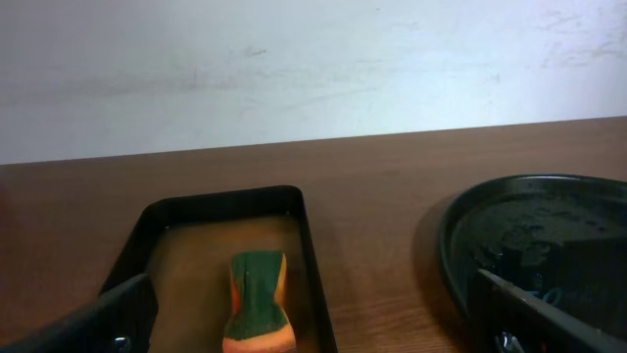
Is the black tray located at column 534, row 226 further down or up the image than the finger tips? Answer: up
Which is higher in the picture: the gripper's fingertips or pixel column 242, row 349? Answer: the gripper's fingertips
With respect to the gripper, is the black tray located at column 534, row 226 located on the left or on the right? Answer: right
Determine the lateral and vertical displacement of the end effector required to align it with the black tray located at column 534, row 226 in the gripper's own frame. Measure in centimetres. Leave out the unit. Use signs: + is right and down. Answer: [25.8, 14.2]
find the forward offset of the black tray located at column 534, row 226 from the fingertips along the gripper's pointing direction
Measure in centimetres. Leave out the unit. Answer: 23.6
